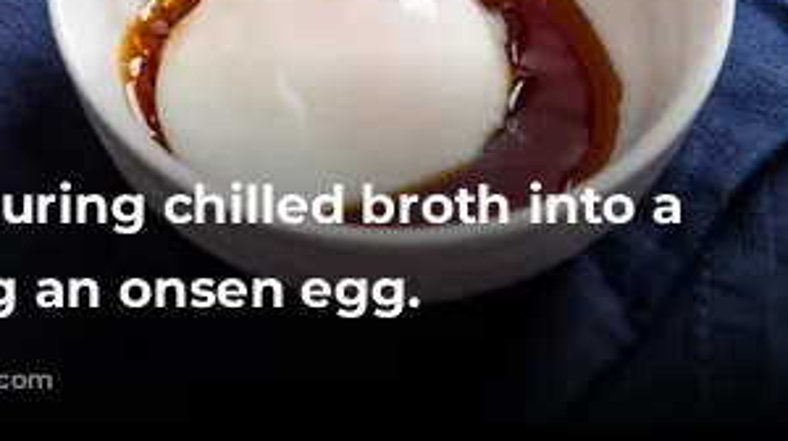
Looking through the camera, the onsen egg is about 42.4 cm away.
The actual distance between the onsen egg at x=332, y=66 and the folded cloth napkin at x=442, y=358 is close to 5.2 cm.
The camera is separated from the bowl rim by 38.0 cm.
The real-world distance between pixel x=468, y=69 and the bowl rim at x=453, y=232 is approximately 5.7 cm.
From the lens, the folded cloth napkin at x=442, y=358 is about 40.8 cm away.
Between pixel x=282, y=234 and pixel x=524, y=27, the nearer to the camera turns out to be pixel x=282, y=234.
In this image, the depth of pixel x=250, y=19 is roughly 43.2 cm.
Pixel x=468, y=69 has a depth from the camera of 43.2 cm.
